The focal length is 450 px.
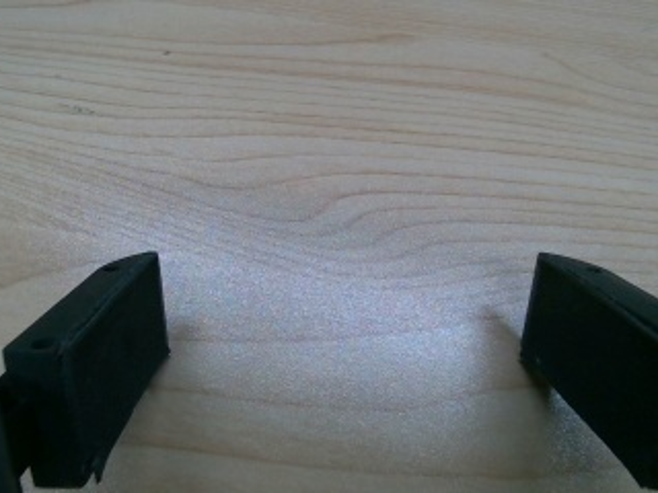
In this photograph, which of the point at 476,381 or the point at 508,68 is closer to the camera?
the point at 476,381

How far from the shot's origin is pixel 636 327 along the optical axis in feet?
0.215

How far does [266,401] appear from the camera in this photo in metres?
0.098

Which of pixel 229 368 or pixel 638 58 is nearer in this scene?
pixel 229 368

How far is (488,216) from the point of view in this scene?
0.124 metres

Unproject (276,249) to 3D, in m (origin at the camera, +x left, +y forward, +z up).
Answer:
(0.014, 0.115, -0.001)

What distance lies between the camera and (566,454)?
0.317 ft

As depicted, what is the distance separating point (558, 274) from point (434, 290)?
3.5 cm

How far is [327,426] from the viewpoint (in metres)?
0.096

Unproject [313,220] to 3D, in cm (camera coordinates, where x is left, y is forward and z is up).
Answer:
(0.4, 12.0, 0.7)

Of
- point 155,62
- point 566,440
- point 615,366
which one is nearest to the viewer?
point 615,366

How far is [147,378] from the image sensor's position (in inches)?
3.40

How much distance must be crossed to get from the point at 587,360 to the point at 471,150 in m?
0.075

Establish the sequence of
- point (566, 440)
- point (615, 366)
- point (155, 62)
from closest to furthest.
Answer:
point (615, 366) → point (566, 440) → point (155, 62)

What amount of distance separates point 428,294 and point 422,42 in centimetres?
9.4

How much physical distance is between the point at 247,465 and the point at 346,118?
9.9 centimetres

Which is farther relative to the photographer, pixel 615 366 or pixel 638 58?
pixel 638 58

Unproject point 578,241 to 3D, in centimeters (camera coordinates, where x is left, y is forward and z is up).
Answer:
(-6.6, 12.2, 0.1)

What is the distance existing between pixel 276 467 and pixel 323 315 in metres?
0.035

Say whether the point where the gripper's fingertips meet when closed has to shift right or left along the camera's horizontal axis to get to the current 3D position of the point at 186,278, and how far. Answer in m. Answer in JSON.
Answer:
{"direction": "left", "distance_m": 0.039}

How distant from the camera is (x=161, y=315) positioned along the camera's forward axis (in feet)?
0.290

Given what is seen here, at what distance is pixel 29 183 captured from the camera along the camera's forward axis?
12.1cm

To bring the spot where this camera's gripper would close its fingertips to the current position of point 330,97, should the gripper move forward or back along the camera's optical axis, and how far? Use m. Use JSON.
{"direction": "forward", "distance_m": 0.029}

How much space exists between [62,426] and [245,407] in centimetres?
4.4

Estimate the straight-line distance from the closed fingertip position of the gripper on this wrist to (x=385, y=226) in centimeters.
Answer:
1.8

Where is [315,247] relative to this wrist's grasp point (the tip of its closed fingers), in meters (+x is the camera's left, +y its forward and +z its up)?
(0.006, 0.004, 0.006)

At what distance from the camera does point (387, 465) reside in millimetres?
93
